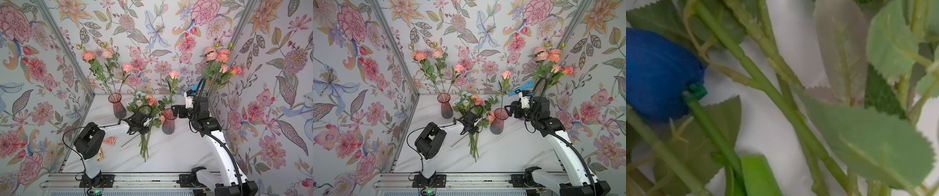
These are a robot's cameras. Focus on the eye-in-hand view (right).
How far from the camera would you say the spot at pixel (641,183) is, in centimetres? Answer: Roughly 12.0 centimetres.
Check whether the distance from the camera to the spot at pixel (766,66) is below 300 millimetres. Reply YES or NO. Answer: YES
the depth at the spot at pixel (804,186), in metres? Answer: It's 0.117 metres away.
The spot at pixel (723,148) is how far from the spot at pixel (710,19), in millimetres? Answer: About 53 millimetres.
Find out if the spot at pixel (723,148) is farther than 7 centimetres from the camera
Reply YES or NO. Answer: YES
